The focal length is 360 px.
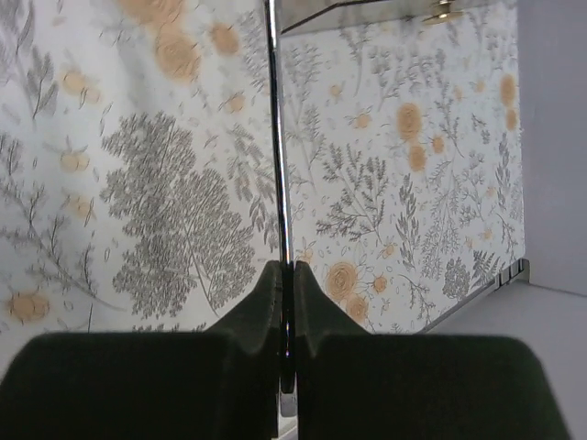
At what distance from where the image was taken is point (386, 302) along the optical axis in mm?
395

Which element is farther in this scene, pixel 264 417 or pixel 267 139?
pixel 267 139

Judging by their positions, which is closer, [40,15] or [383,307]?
[40,15]

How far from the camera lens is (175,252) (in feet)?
0.86

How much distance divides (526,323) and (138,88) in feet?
1.77

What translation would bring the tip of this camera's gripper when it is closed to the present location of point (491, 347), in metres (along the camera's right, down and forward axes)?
(0.020, -0.008, -0.116)

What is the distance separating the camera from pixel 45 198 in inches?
8.48

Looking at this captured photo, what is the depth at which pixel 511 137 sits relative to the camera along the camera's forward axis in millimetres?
495

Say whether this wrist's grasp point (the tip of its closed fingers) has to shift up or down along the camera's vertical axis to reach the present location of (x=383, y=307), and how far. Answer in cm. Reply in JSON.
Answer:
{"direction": "down", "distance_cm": 7.2}

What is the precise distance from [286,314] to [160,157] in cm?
19.2

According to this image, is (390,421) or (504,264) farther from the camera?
(504,264)

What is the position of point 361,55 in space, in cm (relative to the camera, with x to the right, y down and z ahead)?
(6.3, -15.7, 33.3)

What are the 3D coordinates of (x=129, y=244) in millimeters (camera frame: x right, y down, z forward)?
(-112, 14, 245)

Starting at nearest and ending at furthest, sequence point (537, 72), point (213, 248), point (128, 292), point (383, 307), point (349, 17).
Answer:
1. point (128, 292)
2. point (213, 248)
3. point (349, 17)
4. point (383, 307)
5. point (537, 72)

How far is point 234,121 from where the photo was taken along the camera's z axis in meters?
0.27

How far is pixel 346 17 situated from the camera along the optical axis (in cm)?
31.8

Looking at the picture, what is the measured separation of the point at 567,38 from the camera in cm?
44.8

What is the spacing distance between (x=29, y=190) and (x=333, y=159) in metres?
0.23

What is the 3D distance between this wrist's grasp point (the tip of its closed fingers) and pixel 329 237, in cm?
19.4

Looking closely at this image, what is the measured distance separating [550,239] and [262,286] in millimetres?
582

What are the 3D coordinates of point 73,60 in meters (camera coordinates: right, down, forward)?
(-0.132, -0.099, 0.214)

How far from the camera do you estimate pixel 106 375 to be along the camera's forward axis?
32 mm

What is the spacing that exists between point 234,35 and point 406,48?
0.19 meters

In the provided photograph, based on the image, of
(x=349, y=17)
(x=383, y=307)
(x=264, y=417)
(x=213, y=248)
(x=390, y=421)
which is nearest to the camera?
(x=390, y=421)

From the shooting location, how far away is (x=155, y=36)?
0.777 ft

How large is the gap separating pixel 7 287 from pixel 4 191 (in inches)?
2.24

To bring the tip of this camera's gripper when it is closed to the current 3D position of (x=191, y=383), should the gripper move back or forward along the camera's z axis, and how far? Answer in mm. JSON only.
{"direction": "back", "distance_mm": 118}
